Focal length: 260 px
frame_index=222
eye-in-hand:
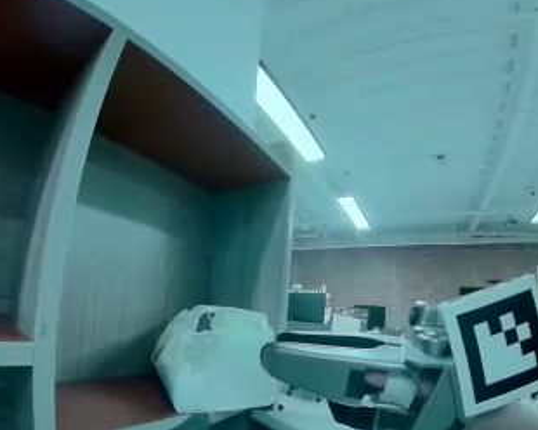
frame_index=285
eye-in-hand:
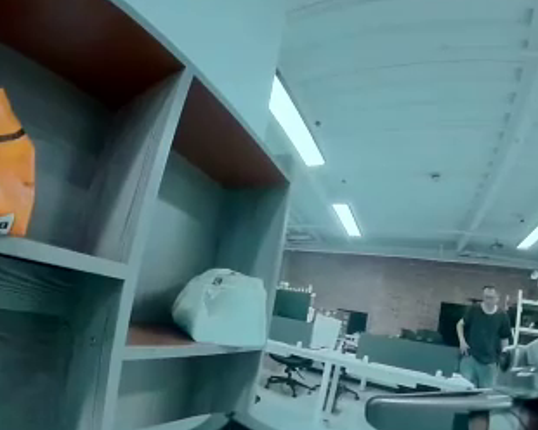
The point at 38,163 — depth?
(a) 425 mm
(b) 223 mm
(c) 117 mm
(b)

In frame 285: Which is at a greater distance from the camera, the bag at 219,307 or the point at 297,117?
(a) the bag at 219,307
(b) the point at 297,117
(b)

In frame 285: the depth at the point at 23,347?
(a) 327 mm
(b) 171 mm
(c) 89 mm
(b)

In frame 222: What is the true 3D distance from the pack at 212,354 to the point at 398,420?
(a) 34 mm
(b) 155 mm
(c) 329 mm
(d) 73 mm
(b)

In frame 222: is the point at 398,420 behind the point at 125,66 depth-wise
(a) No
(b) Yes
(a)

